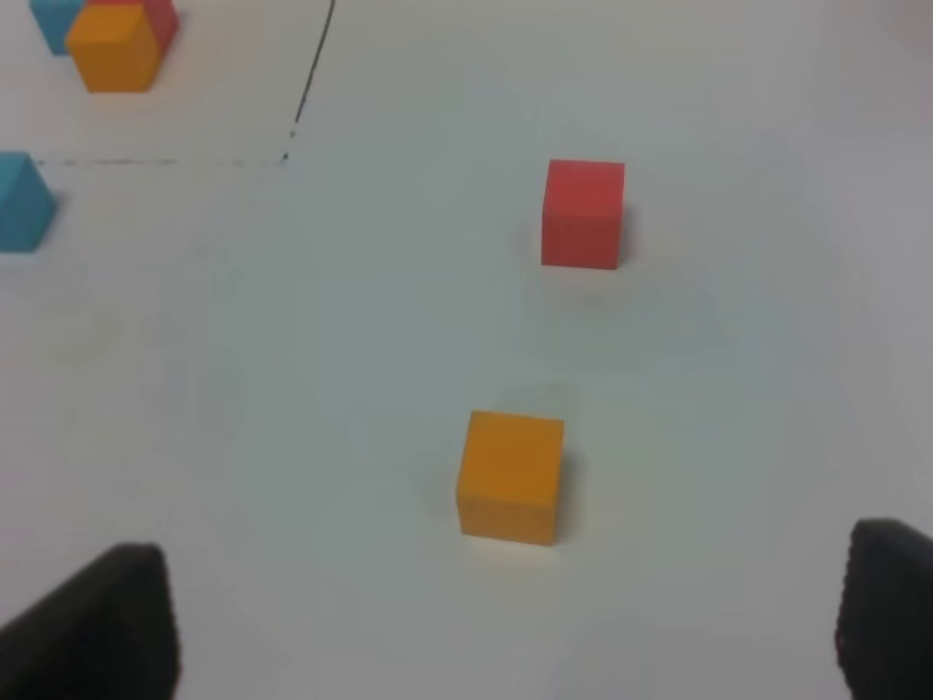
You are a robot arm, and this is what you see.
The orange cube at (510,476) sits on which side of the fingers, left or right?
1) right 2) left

1)

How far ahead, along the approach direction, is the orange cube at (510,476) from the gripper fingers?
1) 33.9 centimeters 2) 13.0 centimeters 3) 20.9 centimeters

3)

